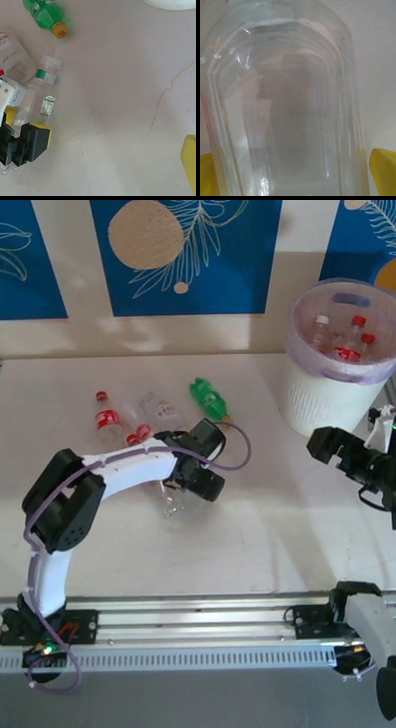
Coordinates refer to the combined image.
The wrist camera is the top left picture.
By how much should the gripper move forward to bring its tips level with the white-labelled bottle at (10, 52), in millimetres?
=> about 364 millimetres
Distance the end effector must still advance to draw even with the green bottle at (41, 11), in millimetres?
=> about 387 millimetres
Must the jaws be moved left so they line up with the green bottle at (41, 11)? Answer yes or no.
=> yes
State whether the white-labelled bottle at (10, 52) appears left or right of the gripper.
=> left
